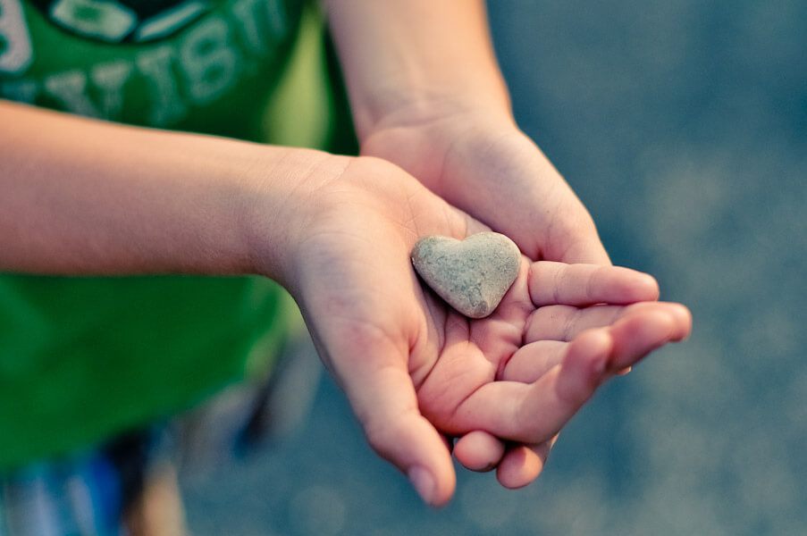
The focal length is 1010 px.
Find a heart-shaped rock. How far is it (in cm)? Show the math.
Pixel: (468, 270)
Edges: (412, 261), (515, 277)
Span in pixels = √((515 - 412)² + (277 - 261)²) = 104 px
Real span ≈ 3.5 cm
Depth = focal length × real span / span in pixels = 1010 × 3.5 / 104 = 34.0 cm
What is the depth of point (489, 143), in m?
0.369
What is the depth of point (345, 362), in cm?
29.4
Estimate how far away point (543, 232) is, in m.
0.352
